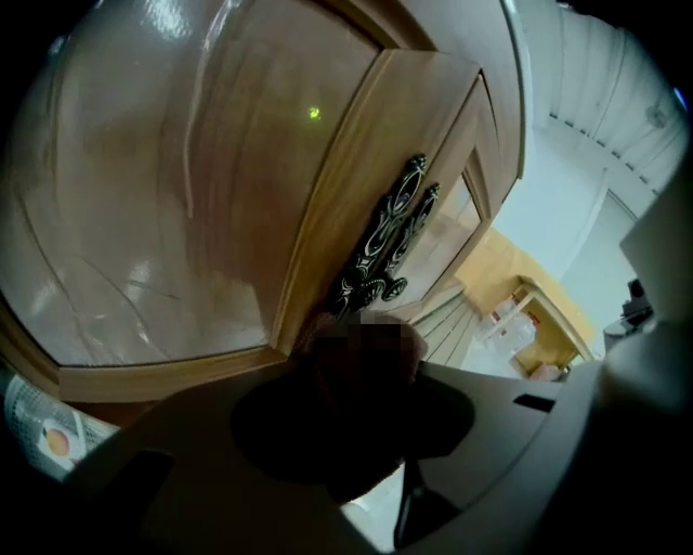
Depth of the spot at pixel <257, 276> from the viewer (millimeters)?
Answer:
Roughly 69 millimeters from the viewpoint.
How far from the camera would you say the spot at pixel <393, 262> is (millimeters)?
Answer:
It's about 119 millimeters away.
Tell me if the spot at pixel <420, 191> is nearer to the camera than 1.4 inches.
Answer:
No
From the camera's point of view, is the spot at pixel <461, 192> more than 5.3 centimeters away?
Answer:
Yes
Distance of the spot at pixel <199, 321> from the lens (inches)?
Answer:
2.5 inches from the camera.
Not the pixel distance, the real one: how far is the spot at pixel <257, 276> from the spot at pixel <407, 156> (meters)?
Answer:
My estimate is 0.088 meters.
